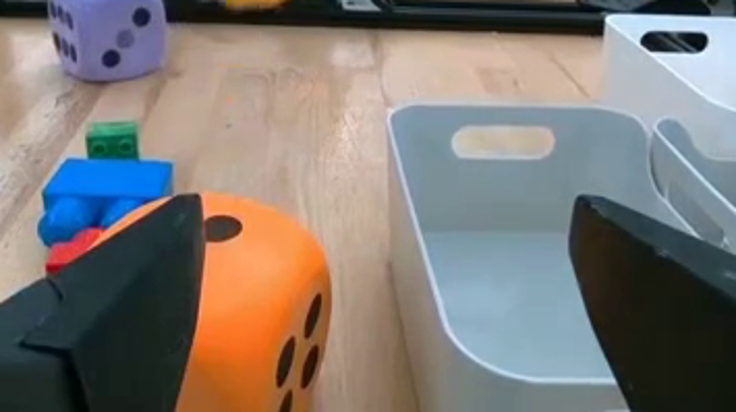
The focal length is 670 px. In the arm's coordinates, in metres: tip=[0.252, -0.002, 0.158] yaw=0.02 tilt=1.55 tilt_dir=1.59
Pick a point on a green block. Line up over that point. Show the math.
Green block: pixel (110, 137)
Where the gripper would land: below the image
Error right in the image ≈ -0.143 m
Error up in the image ≈ 0.283 m
Image right, in the arm's axes = (cos(yaw), sin(yaw)) = (cos(0.02), sin(0.02)) = (1.000, 0.020)
Image up, in the arm's axes = (-sin(yaw), cos(yaw)) = (-0.020, 1.000)
Move = error right · image right + error up · image up = -0.143 · (1.000, 0.020) + 0.283 · (-0.020, 1.000) = (-0.149, 0.280) m
New position = tip + move = (0.252, -0.002) + (-0.149, 0.280) = (0.103, 0.278) m
Length of the move = √((-0.149)² + 0.280²) = 0.317 m
Lined up before moving (within 0.02 m)? 0.317 ≥ 0.02, so no
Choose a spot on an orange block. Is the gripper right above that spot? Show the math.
Orange block: pixel (264, 319)
Where the gripper would land: below the image
Error right in the image ≈ -0.029 m
Error up in the image ≈ 0.083 m
Image right, in the arm's axes = (cos(yaw), sin(yaw)) = (cos(0.02), sin(0.02)) = (1.000, 0.020)
Image up, in the arm's axes = (-sin(yaw), cos(yaw)) = (-0.020, 1.000)
Move = error right · image right + error up · image up = -0.029 · (1.000, 0.020) + 0.083 · (-0.020, 1.000) = (-0.031, 0.082) m
New position = tip + move = (0.252, -0.002) + (-0.031, 0.082) = (0.221, 0.080) m
Length of the move = √((-0.031)² + 0.082²) = 0.088 m
Lined up (within 0.02 m)? 0.088 ≥ 0.02, so no
